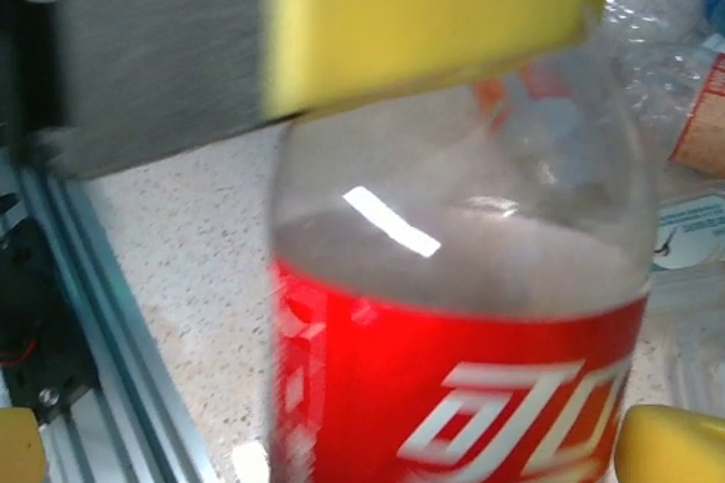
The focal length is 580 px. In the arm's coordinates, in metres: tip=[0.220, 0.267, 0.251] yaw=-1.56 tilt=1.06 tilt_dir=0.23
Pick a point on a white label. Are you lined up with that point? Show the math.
White label: at (703, 230)
Going straight down, the gripper lands at: (326, 436)
Offset right in the picture ≈ 0.111 m
Offset up in the picture ≈ 0.111 m
Picture right, in the arm's axes = (cos(yaw), sin(yaw)) = (cos(-1.56), sin(-1.56)) = (0.011, -1.000)
Picture up, in the arm's axes = (-sin(yaw), cos(yaw)) = (1.000, 0.011)
Move = offset right · picture right + offset up · picture up = 0.111 · (0.011, -1.000) + 0.111 · (1.000, 0.011) = (0.112, -0.110) m
Goal = tip + move = (0.220, 0.267) + (0.112, -0.110) = (0.332, 0.157) m
Length of the move = √(0.112² + (-0.110)²) = 0.157 m
Lined up (within 0.02 m)? 0.157 ≥ 0.02, so no
